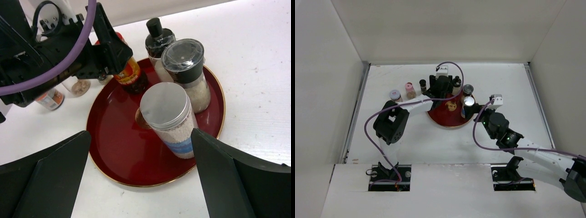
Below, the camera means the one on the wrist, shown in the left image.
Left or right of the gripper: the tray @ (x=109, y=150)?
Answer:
Left
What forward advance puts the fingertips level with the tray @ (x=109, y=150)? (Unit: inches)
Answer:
4.0 in
